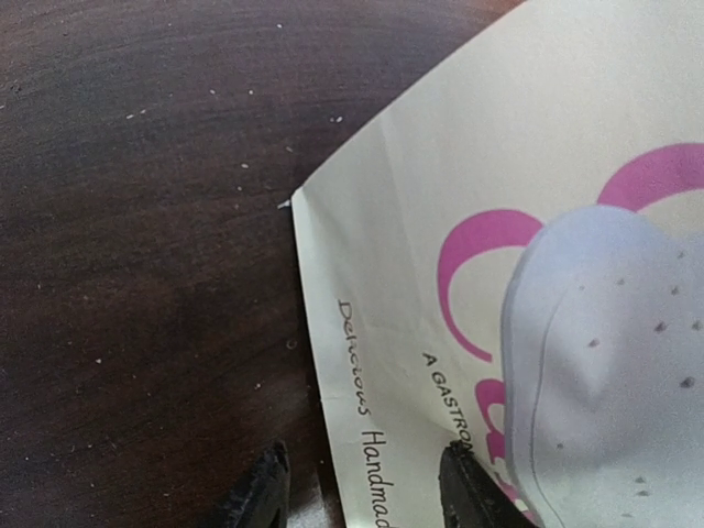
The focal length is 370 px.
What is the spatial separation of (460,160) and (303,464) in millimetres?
110

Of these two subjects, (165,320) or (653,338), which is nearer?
(653,338)

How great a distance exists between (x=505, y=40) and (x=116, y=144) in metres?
0.12

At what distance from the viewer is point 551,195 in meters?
0.06

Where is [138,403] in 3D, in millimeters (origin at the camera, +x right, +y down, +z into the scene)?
(-71, 41, 98)

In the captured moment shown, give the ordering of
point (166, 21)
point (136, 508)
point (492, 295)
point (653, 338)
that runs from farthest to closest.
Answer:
point (166, 21) > point (136, 508) > point (492, 295) > point (653, 338)

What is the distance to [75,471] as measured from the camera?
8.2 cm

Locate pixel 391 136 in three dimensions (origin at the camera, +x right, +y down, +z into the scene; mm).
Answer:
(7, -33, 84)

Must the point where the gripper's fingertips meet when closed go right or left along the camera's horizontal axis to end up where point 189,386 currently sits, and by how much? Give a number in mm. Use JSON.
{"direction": "left", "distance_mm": 56}

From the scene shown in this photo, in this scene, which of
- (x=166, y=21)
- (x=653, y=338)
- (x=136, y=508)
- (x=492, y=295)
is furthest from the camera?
(x=166, y=21)

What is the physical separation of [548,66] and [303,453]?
0.13 metres

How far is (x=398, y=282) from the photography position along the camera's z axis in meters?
0.09

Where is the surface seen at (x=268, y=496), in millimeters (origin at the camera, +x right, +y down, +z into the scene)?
(-22, 52, 74)

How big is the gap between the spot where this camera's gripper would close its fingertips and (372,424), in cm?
1.7

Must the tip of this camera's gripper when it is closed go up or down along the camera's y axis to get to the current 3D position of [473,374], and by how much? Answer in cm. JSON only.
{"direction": "up", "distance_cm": 3.1}

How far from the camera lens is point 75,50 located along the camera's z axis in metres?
0.10

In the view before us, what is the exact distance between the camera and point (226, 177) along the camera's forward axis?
0.12m

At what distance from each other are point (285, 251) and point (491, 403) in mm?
87

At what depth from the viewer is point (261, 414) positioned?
11.5 centimetres

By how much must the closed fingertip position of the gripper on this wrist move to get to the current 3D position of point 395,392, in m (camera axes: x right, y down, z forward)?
(0.008, -0.019, 0.007)

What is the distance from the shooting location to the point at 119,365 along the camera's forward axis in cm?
9.7

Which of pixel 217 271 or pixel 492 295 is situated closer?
pixel 492 295

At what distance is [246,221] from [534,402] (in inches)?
4.14

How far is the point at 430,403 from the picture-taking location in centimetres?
9.0

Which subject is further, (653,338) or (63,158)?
(63,158)

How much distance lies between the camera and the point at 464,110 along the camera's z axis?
0.217ft

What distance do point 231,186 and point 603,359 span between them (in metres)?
0.12
